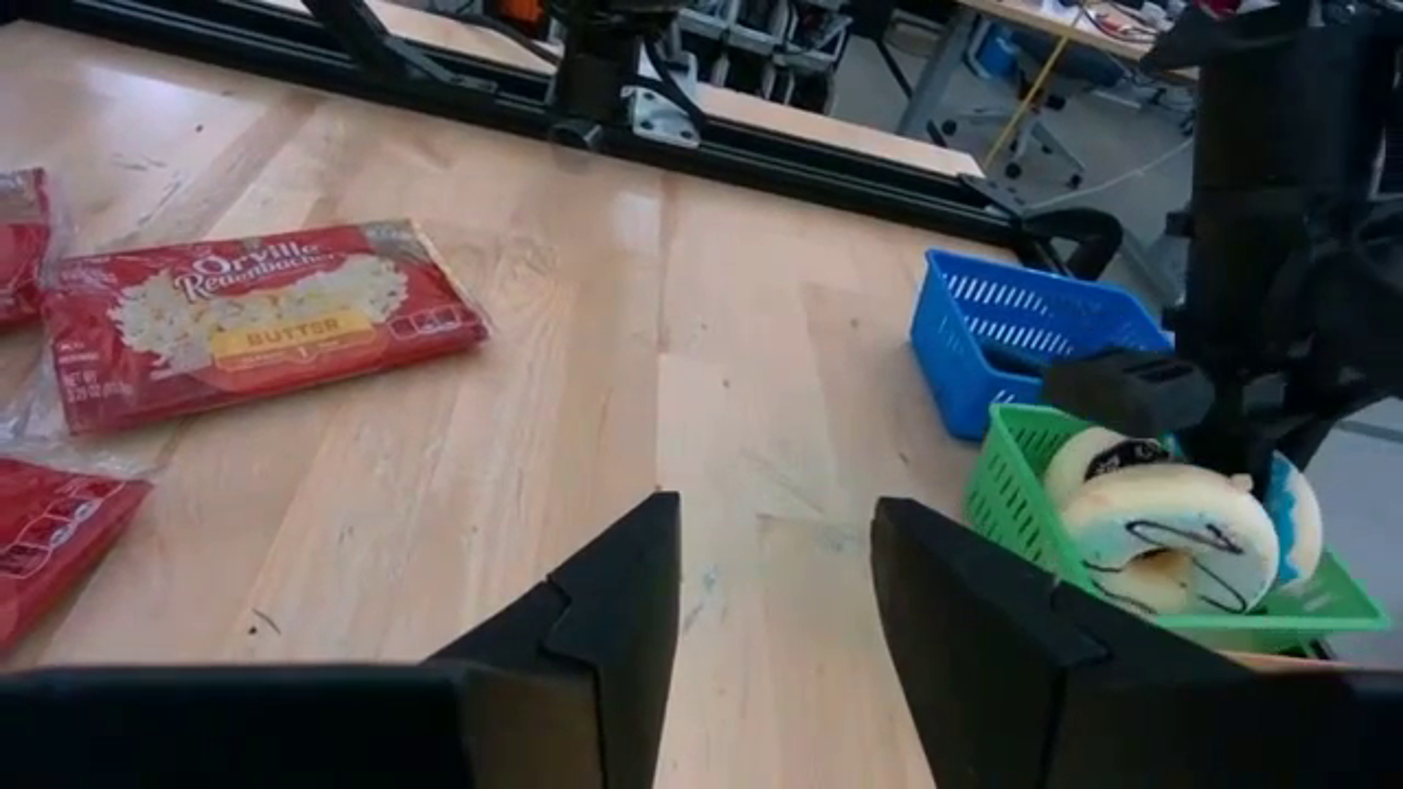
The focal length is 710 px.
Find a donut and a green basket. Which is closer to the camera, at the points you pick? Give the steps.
Donut: pixel (1171, 533), depth: about 27.3 cm
Green basket: pixel (1011, 513), depth: about 32.3 cm
Comparison: 27.3 < 32.3
Answer: donut
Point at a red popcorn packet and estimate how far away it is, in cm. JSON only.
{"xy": [198, 327], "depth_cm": 28.9}
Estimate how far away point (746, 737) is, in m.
0.25
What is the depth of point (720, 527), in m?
0.31
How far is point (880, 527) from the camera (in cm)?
10.1
